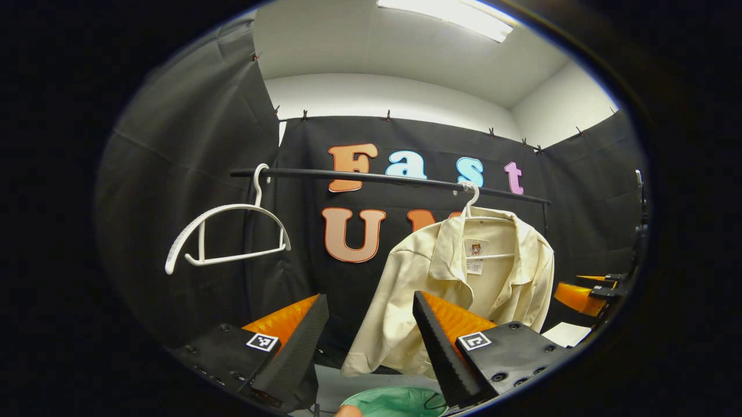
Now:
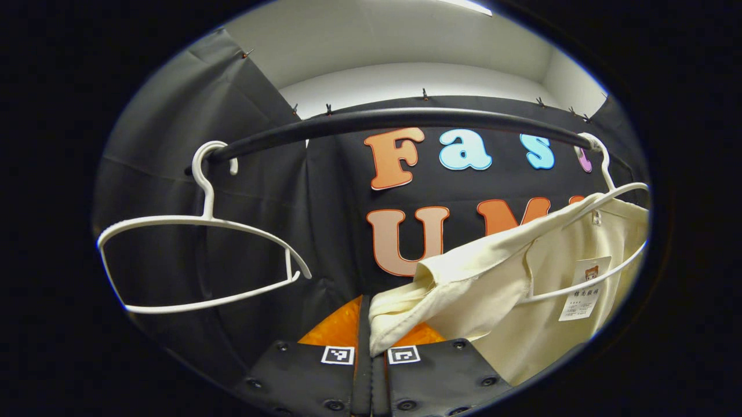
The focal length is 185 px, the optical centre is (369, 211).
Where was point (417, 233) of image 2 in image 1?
[360, 229]
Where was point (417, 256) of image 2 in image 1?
[358, 247]
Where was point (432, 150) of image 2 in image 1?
[381, 165]
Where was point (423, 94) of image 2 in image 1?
[387, 115]
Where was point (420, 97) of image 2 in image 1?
[384, 117]
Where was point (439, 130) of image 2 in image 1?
[391, 150]
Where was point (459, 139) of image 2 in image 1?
[405, 159]
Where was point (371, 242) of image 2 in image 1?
[323, 233]
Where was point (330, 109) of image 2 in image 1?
[306, 115]
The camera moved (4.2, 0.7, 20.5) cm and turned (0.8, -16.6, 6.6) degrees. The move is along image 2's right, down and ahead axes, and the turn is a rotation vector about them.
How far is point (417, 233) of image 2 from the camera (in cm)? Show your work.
Same point in image 1: (360, 229)
Lens distortion: small
Without the rotation = (360, 229) rotated by (-0.8, 16.6, -6.6) degrees = (417, 230)
Disparity in y = 230 - 233 = -3 px, too small to triangulate
Estimated depth ≈ 67.6 cm
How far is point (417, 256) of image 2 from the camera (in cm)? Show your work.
Same point in image 1: (358, 247)
Lens distortion: too large to triangulate
Estimated depth ≈ 66.3 cm
